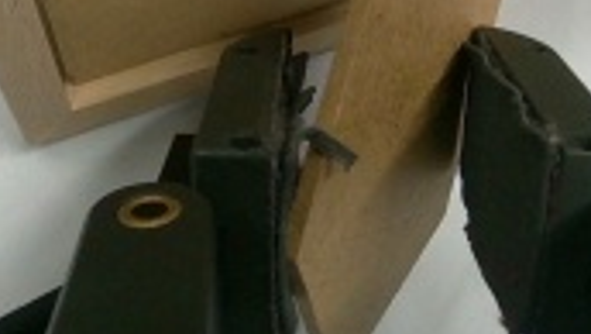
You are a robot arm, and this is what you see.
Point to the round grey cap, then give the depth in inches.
There isn't a round grey cap in this view.

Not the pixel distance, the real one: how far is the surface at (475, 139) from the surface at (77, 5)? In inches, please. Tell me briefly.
~2.4 in

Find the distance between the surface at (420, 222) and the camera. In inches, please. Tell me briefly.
That's 4.2 in.

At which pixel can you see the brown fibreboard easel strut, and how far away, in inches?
(427, 1), 3.3 in

